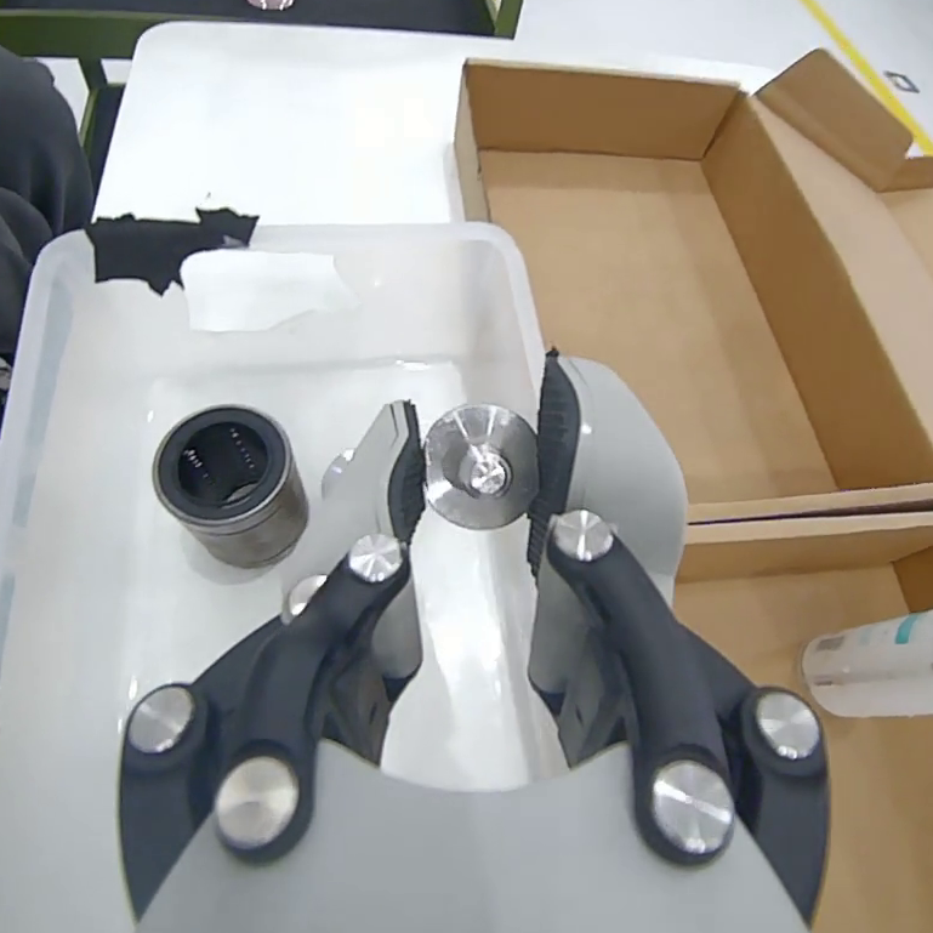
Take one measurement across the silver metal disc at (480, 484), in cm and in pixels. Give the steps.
Physical size ≈ 2.7 cm
Endpoints: (480, 404), (480, 530)
Apparent size = 530 - 404 = 126 px
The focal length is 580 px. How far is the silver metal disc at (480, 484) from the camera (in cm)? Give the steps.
Depth = focal length × physical size / apparent size = 580 × 2.7 / 126 = 12.4 cm
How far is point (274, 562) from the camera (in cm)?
27.9
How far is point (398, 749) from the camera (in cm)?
25.2
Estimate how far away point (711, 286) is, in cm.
41.0
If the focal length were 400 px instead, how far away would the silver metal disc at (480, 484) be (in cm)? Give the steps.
Depth = focal length × physical size / apparent size = 400 × 2.7 / 126 = 8.6 cm
